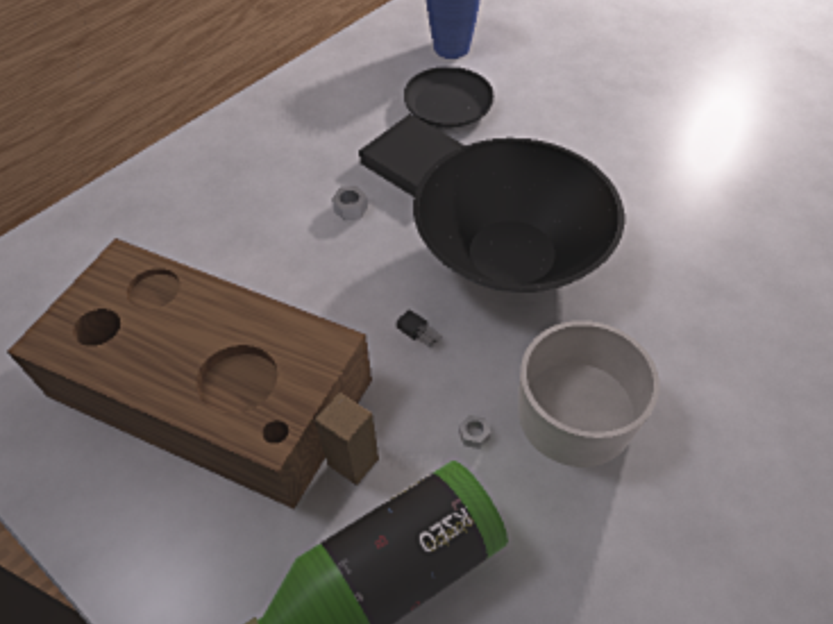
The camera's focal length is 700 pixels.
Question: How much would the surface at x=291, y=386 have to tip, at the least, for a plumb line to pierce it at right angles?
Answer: 0°.

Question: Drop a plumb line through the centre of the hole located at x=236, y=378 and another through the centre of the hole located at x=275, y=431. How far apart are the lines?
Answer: 5 cm.

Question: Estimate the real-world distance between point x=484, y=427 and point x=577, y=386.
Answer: 8 cm.

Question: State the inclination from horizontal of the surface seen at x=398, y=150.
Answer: 0°.

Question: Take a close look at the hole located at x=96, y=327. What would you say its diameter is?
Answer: 3 cm.

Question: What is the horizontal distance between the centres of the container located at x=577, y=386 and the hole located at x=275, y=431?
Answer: 20 cm.

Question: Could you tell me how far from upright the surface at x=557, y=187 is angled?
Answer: 41°.

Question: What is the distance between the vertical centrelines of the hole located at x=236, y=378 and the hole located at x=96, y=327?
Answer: 11 cm.

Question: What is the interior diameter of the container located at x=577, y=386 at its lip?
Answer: 8 cm.

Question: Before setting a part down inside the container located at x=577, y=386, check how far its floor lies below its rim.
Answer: 4 cm.

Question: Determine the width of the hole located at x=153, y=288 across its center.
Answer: 4 cm.

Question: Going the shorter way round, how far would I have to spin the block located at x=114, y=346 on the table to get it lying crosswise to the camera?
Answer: 26°.

